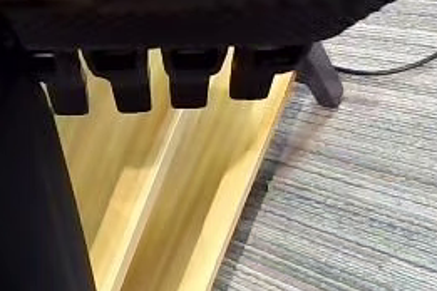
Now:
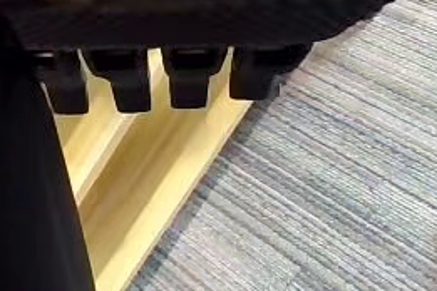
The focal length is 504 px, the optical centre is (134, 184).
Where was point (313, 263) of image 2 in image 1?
out of view
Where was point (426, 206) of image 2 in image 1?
out of view
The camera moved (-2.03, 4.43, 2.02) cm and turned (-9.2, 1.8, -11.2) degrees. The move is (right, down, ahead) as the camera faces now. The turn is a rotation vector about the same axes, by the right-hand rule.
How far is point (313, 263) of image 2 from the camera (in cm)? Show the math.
Match in image 1: out of view, so can't triangulate
Depth by eye ≈ 55.6 cm
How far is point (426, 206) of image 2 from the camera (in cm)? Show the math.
Match in image 1: out of view, so can't triangulate
Depth by eye ≈ 52.0 cm
